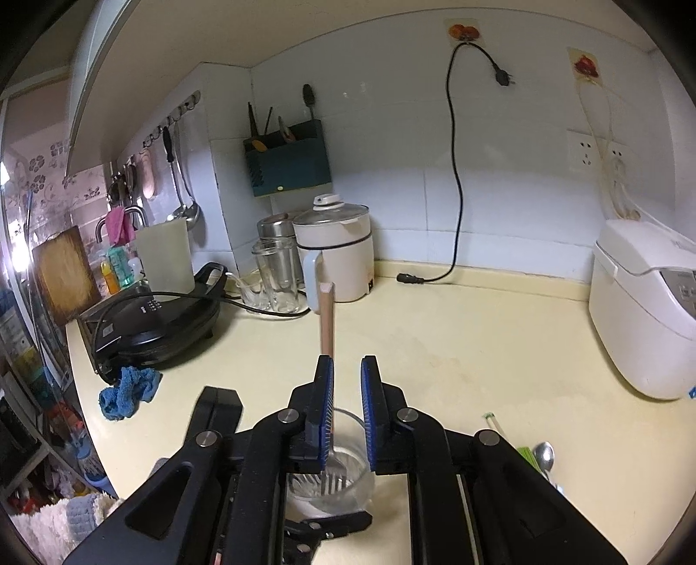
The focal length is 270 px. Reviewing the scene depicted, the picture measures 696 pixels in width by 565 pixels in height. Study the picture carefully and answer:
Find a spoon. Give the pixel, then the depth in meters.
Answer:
[544,456], 0.181 meters

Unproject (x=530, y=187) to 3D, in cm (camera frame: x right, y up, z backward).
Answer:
(37.5, 22.0, -41.0)

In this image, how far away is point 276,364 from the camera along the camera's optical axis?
1.376ft

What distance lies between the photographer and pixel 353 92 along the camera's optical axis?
1.583 feet

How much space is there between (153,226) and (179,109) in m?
0.411

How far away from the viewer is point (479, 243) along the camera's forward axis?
0.522m

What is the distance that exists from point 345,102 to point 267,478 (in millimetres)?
671

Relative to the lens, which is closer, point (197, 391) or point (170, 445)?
point (170, 445)

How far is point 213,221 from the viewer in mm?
635

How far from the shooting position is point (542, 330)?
380 mm

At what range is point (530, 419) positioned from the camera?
243mm

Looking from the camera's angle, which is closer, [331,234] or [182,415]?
[182,415]

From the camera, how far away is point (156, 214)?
31.02 inches

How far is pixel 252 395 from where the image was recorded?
358 millimetres

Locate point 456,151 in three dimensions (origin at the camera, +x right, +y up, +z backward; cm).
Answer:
(23.0, 29.8, -45.5)

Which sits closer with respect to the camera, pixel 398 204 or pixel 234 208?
pixel 398 204

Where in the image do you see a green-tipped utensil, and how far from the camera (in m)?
[494,422], 0.258 m

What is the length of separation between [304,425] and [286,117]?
0.737 m

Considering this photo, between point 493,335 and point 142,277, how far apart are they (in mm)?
1472
